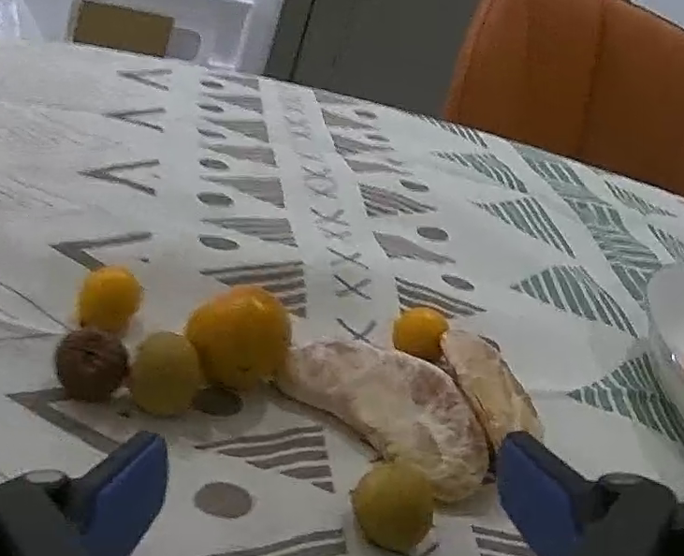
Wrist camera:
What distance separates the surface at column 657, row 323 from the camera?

31.1 cm.

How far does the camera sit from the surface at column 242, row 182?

38.2 cm.

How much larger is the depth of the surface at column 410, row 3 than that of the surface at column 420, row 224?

126.2 cm.

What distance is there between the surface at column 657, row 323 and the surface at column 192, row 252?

22.1 cm.

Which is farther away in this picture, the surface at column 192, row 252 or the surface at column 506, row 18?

The surface at column 506, row 18.

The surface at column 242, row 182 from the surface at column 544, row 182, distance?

25.9 cm.

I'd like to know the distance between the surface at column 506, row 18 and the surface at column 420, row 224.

46.9 cm.

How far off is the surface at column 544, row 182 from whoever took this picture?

52.7 cm.

